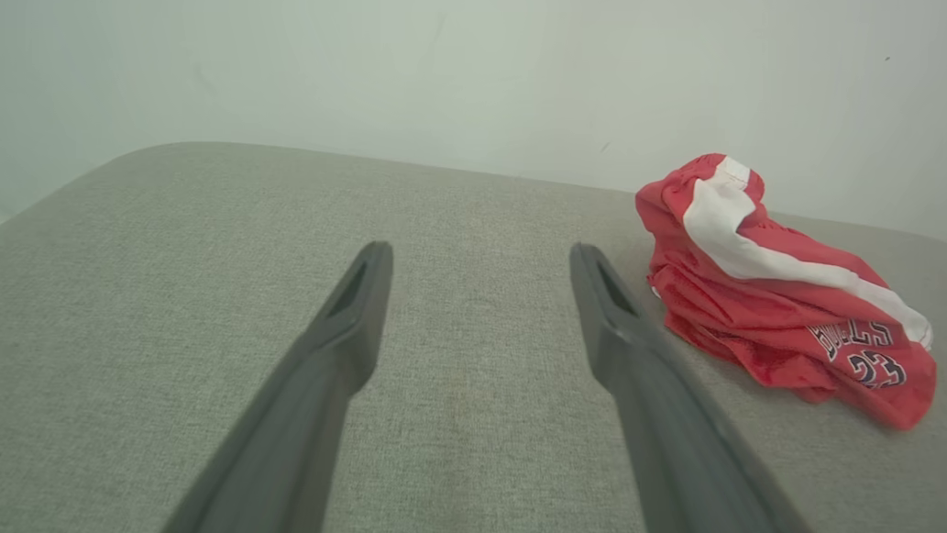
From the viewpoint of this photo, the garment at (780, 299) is 24.7 cm away.
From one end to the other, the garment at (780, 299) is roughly 20.5 cm.
